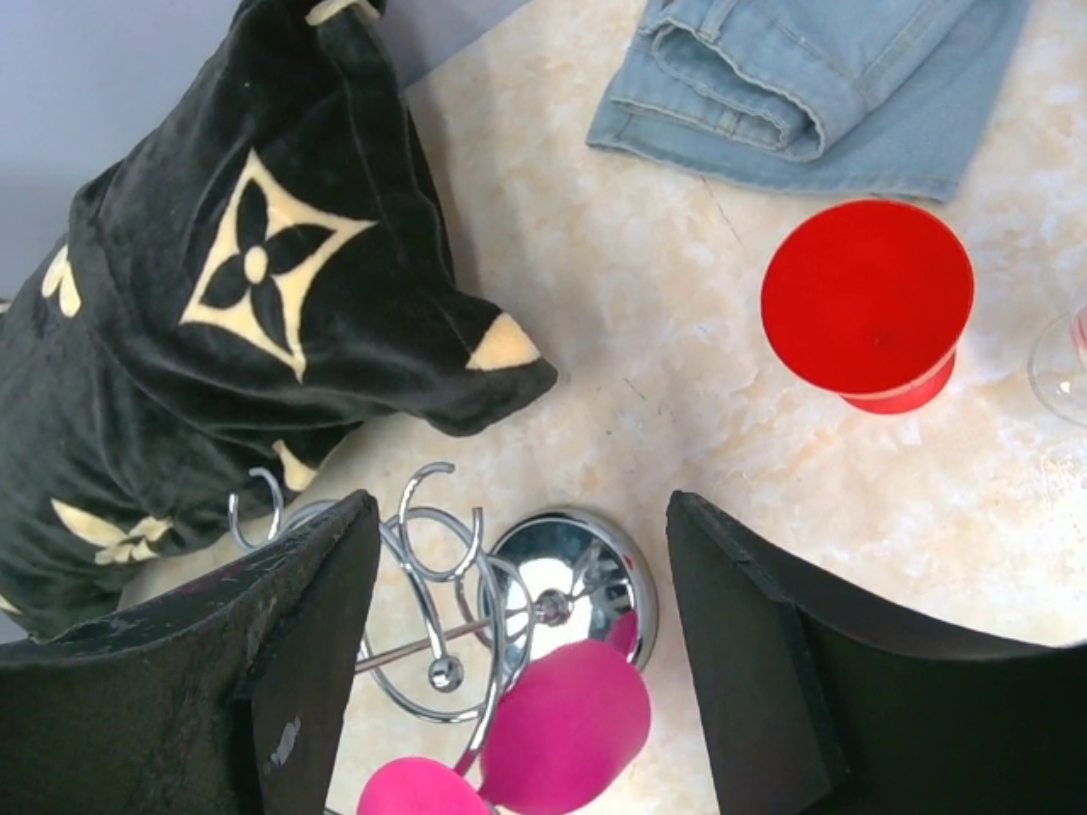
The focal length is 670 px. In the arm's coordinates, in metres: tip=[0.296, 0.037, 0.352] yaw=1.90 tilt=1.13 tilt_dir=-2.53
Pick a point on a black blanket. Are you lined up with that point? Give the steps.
Black blanket: pixel (243, 297)
Where the gripper would land if lowered vertically: (790, 522)
Error right in the image ≈ -0.309 m
Error up in the image ≈ 0.148 m
Image right, in the arm's axes = (cos(yaw), sin(yaw)) = (cos(1.90), sin(1.90)) = (-0.323, 0.946)
Image up, in the arm's axes = (-sin(yaw), cos(yaw)) = (-0.946, -0.323)
Move = error right × image right + error up × image up = -0.309 × (-0.323, 0.946) + 0.148 × (-0.946, -0.323) = (-0.040, -0.340) m
Goal = tip + move = (0.296, 0.037) + (-0.040, -0.340) = (0.256, -0.303) m
Length of the move = √((-0.040)² + (-0.340)²) = 0.342 m
Lined up (within 0.02 m)? 0.342 ≥ 0.02, so no
